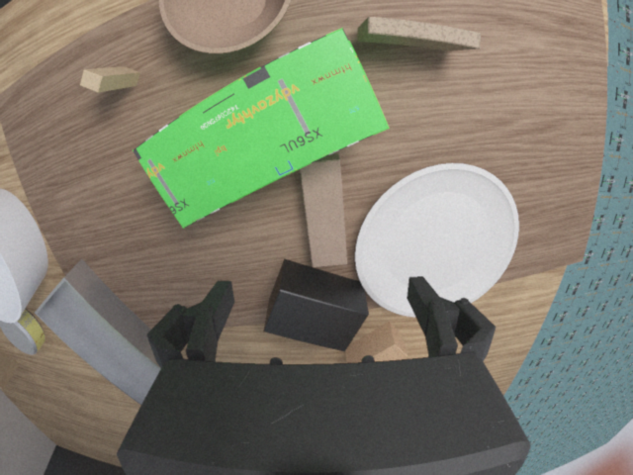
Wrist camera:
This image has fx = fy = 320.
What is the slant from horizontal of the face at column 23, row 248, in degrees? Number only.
81
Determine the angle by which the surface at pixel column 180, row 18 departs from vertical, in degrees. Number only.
21
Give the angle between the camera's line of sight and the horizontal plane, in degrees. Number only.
61
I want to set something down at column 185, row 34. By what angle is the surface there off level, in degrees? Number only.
74
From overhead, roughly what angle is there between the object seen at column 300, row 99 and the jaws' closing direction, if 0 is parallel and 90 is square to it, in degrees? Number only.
25
